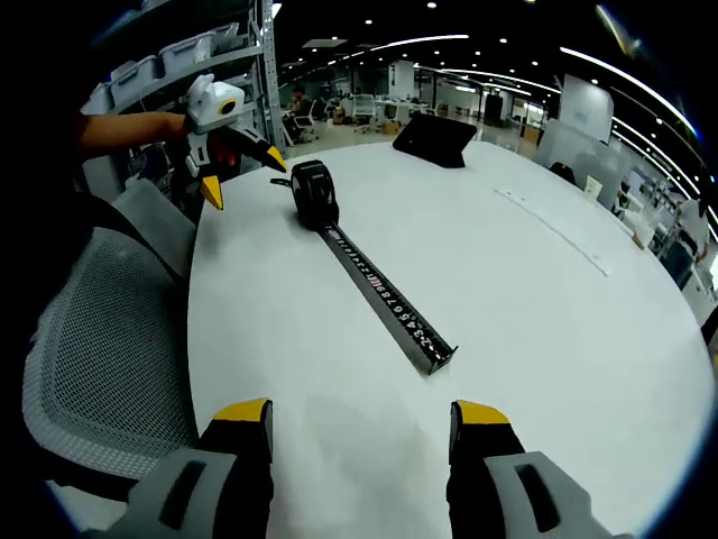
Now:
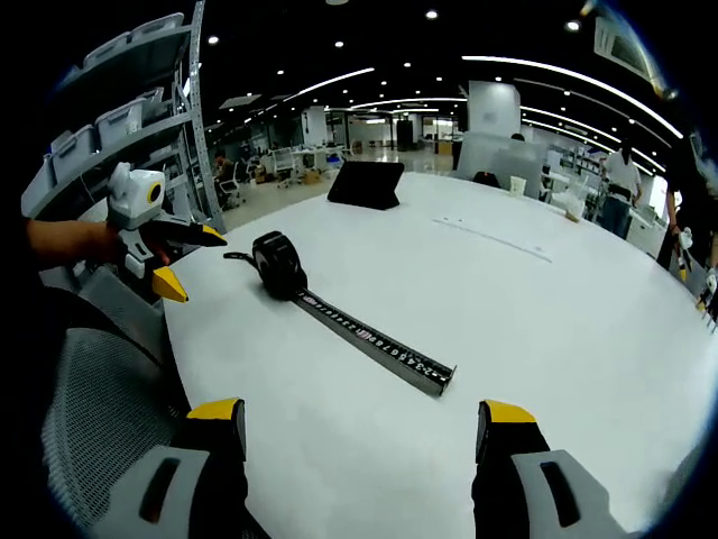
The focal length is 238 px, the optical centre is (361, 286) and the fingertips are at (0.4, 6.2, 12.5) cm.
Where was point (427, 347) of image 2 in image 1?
[438, 316]
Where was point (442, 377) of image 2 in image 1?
[438, 354]
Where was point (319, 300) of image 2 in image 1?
[343, 236]
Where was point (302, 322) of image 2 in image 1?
[320, 255]
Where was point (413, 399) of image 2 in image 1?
[401, 368]
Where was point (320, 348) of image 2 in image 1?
[328, 285]
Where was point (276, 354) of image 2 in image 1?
[283, 279]
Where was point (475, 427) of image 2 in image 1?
[449, 425]
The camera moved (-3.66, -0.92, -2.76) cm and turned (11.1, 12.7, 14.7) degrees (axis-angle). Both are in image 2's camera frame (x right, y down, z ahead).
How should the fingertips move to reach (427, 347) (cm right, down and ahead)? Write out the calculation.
In image 1: (438, 316)
Lens distortion: small
Corrected for the turn = (438, 316) rotated by (-11.1, -12.7, -14.7) degrees = (396, 348)
Parallax in x = 396 - 427 = -31 px
Pixels from centre = 396 - 361 = 35 px
Depth = (focal length * move right - pixels from centre * move ahead) / parallax = (238 * (-3.66) - 35 * (-2.76)) / (-31) = (-871.08 - (-96.6)) / (-31) = -774.48 / (-31) = 25.0 cm
Right of the camera ~ 7.3 cm
Down from the camera ~ 6.8 cm
From the fingertips = (right, down, depth) - fingertips = (7.3, 6.8, 25.0) - (0.4, 6.2, 12.5) = (6.9, 0.6, 12.5) cm
Would the fingertips close on that exact spot? no
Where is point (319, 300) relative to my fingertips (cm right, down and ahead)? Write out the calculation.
In image 1: (343, 236)
Lens distortion: small
Corrected for the turn = (343, 236) rotated by (-11.1, -12.7, -14.7) degrees = (283, 295)
Parallax in x = 283 - 319 = -36 px
Pixels from centre = 283 - 361 = -78 px
Depth = (focal length * move right - pixels from centre * move ahead) / parallax = (238 * (-3.66) - (-78) * (-2.76)) / (-36) = (-871.08 - 215.28) / (-36) = -1086.36 / (-36) = 30.2 cm
Right of the camera ~ -5.5 cm
Down from the camera ~ 1.8 cm
From the fingertips = (right, down, depth) - fingertips = (-5.5, 1.8, 30.2) - (0.4, 6.2, 12.5) = (-5.9, -4.4, 17.7) cm
Would the fingertips close on that exact spot? no
